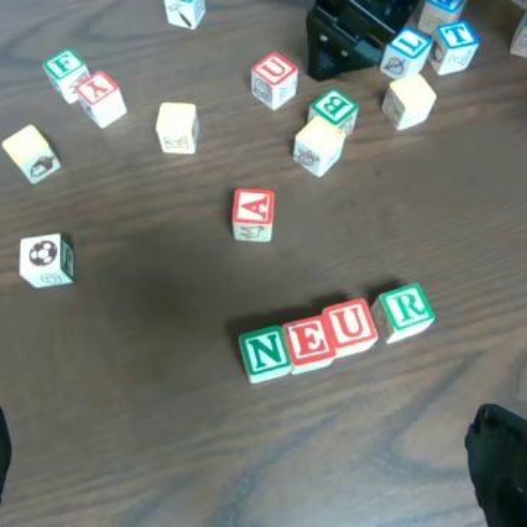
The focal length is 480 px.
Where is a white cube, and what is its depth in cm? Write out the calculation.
Position in the image: (98, 90)
Edge pixels: (83, 110), (118, 88)
Size in pixels = √((118 - 83)² + (110 - 88)²) = 41 px
Real size ≈ 3.6 cm
Depth = focal length · real size / size in pixels = 480 · 3.6 / 41 = 42.1 cm
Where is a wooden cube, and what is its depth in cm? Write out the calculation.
Position in the image: (27, 147)
Edge pixels: (16, 133), (47, 175)
Size in pixels = √((47 - 16)² + (175 - 133)²) = 52 px
Real size ≈ 4.1 cm
Depth = focal length · real size / size in pixels = 480 · 4.1 / 52 = 37.8 cm
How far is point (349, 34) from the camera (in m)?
0.376
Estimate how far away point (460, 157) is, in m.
0.403
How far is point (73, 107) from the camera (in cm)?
44.1
